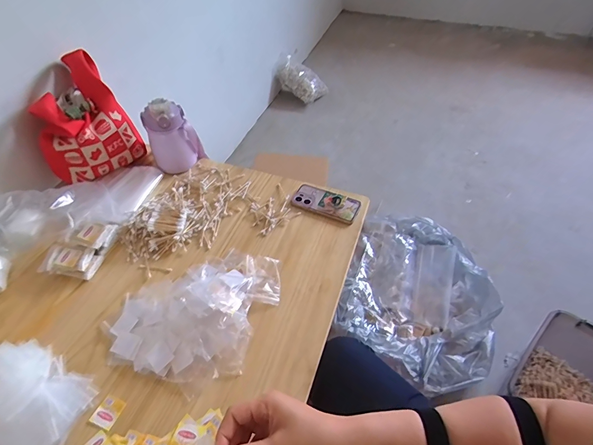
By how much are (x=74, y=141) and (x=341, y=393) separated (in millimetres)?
803

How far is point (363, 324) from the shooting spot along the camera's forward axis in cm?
107.2

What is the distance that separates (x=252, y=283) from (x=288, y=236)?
15.7cm

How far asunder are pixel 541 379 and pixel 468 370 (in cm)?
22.8

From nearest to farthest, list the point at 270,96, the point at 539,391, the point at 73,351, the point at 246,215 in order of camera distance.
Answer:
the point at 73,351
the point at 246,215
the point at 539,391
the point at 270,96

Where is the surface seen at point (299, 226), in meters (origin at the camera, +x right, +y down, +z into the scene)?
(0.007, 0.010, 0.815)

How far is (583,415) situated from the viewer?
31.2 cm

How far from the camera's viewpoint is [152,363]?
1.946ft

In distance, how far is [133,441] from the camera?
528mm

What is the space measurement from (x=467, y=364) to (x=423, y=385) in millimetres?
157

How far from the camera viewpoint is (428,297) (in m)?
1.18

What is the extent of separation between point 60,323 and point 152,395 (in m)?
0.24

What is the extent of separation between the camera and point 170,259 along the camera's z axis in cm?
76.2

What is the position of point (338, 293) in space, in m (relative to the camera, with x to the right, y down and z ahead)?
(0.084, 0.141, 0.688)

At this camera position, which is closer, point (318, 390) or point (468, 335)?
point (318, 390)

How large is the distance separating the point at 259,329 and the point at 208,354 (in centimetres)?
9.6

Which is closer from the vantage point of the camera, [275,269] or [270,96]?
[275,269]

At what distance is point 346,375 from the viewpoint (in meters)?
0.62

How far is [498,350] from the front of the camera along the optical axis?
3.638 feet

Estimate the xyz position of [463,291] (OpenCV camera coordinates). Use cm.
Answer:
(55.2, 23.0, 114.2)

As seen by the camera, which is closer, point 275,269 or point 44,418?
point 44,418

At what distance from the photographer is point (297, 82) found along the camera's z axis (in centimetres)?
227.9

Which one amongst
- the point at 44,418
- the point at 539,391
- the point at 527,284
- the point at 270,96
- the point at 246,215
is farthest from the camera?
the point at 270,96
